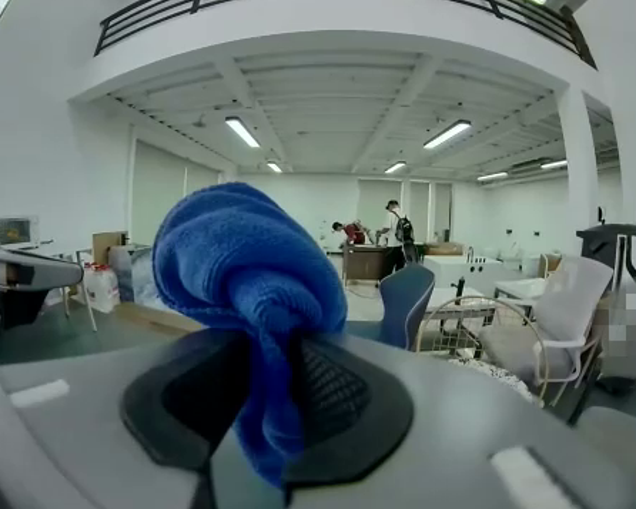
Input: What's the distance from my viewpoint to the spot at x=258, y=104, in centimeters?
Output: 238.6 centimeters
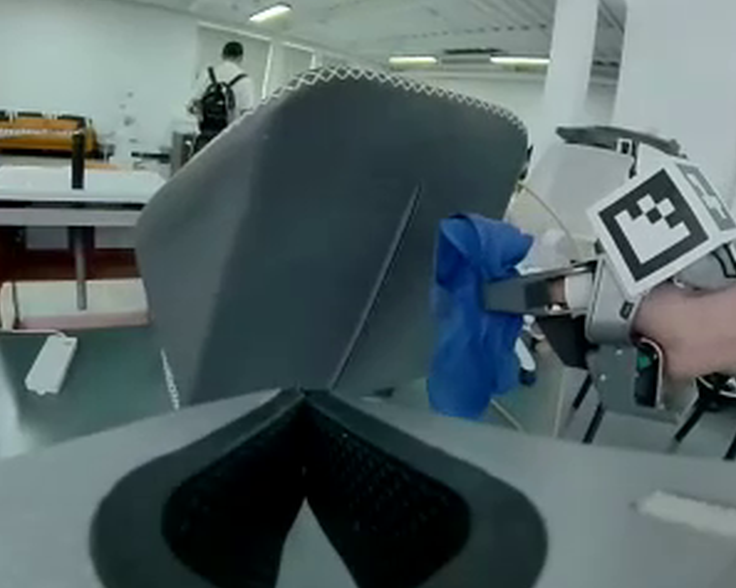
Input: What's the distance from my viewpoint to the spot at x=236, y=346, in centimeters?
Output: 34.1 centimeters
